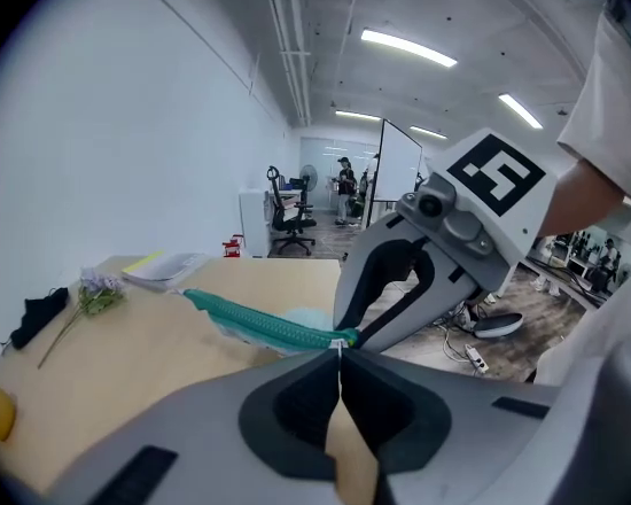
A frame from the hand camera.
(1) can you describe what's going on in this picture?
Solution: a gripper's view of a light wooden table in a bright, white-walled workspace, with another gripper carrying a black and white marker reaching in from the right. a long green item is held up over the table, with flowers, a dark cloth-like item and some papers nearby. in the background there's an office chair, a whiteboard and a few people.
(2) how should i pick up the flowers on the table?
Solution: grip them gently by the stems so the blooms don't get crushed.
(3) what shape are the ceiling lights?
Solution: long, thin strips
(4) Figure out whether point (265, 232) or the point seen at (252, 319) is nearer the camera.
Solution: point seen at (252, 319)
